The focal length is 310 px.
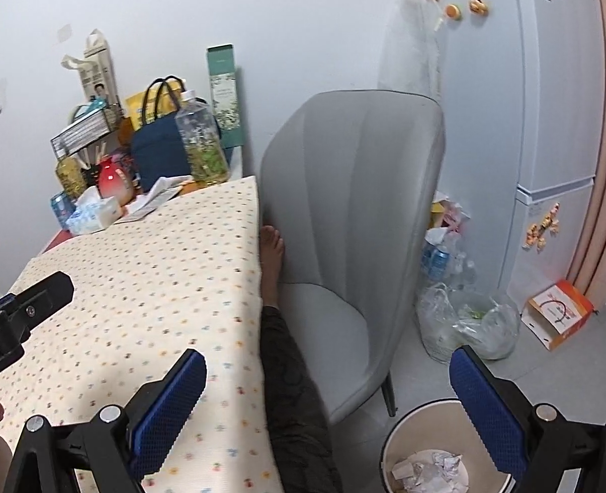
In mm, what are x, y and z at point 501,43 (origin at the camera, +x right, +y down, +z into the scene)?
(524, -569, 578)

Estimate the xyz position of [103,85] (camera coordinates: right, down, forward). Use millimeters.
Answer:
(-688, -551, 788)

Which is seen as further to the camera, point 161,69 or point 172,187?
point 161,69

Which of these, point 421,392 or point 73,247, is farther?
point 421,392

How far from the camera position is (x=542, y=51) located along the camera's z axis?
18.59 inches

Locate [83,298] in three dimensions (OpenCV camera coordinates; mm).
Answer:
(-365, 80, 412)

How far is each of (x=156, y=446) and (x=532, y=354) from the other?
4.053 ft

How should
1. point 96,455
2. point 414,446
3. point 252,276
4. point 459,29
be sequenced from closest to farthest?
point 96,455, point 252,276, point 414,446, point 459,29

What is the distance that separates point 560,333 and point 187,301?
116.6 centimetres

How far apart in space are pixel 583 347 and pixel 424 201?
1106 mm

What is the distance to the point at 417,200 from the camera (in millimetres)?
396

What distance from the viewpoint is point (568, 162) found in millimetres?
668

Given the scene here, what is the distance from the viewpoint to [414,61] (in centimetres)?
94.2

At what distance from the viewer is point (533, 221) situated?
75.3 cm

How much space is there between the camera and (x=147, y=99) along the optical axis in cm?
70.2

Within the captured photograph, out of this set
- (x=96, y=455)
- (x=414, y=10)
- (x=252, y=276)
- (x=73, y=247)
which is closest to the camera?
(x=96, y=455)

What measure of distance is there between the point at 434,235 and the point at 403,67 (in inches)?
24.84

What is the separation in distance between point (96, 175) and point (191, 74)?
0.464 metres

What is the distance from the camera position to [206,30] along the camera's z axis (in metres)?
0.824

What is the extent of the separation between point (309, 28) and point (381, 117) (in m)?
0.646

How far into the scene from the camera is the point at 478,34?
2.116 ft

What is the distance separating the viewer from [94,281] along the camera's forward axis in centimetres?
44.4

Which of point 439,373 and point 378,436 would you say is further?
point 439,373
